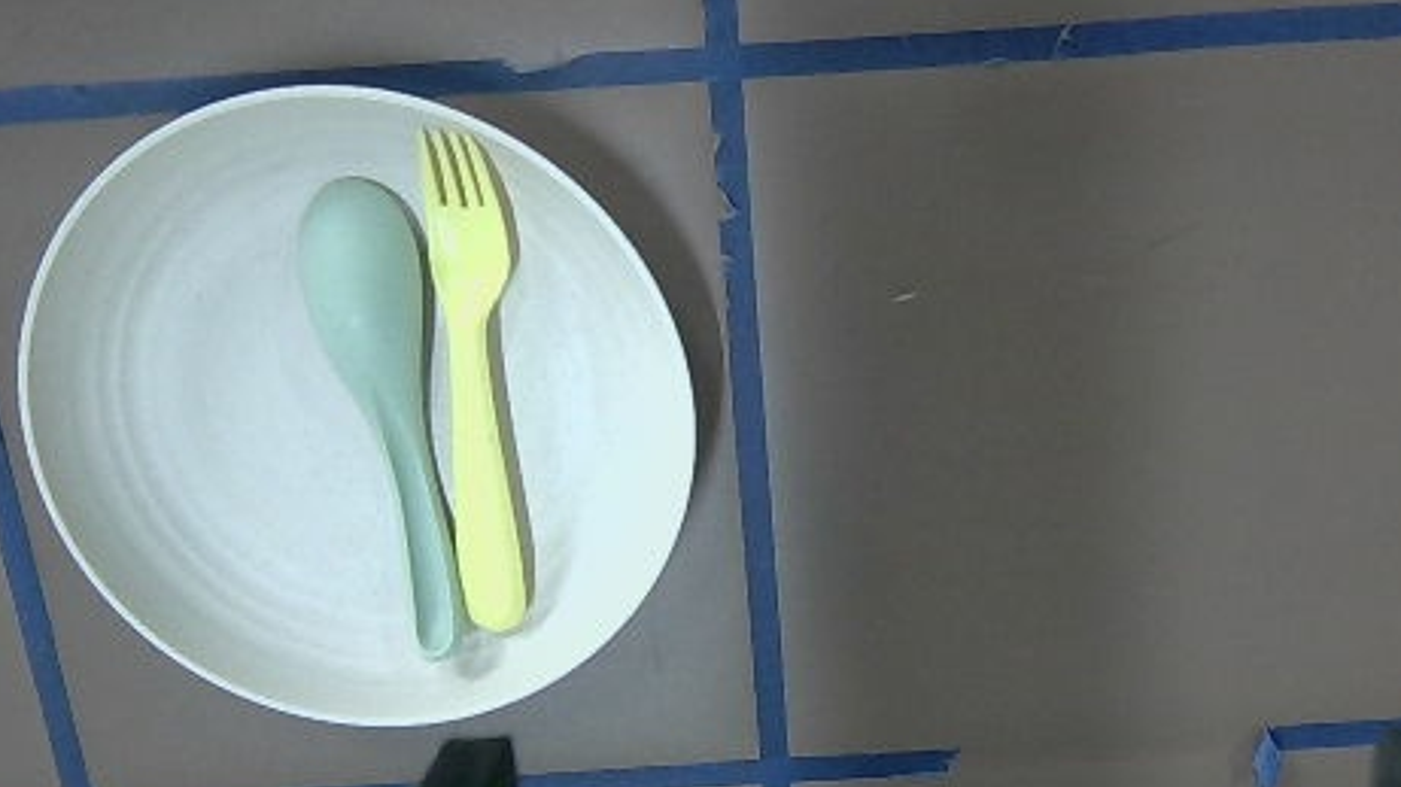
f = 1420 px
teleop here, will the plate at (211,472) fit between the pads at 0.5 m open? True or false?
true
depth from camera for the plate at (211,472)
around 0.450 m
